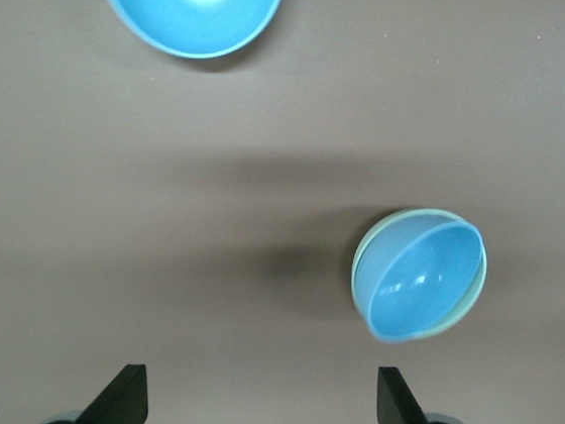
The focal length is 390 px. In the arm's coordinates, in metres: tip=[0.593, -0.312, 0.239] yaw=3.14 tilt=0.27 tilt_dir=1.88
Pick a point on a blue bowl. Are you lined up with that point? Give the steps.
Blue bowl: at (188, 18)
Where the gripper would land: (256, 207)
Offset right in the picture ≈ -0.050 m
Offset up in the picture ≈ 0.172 m
Picture right, in the arm's axes = (cos(yaw), sin(yaw)) = (cos(3.14), sin(3.14)) = (-1.000, 0.002)
Picture up, in the arm's axes = (-sin(yaw), cos(yaw)) = (-0.002, -1.000)
Move = offset right · picture right + offset up · picture up = -0.050 · (-1.000, 0.002) + 0.172 · (-0.002, -1.000) = (0.050, -0.172) m
Goal = tip + move = (0.593, -0.312) + (0.050, -0.172) = (0.643, -0.484) m
Length of the move = √(0.050² + (-0.172)²) = 0.179 m
Lined up (within 0.02 m)? 0.179 ≥ 0.02, so no
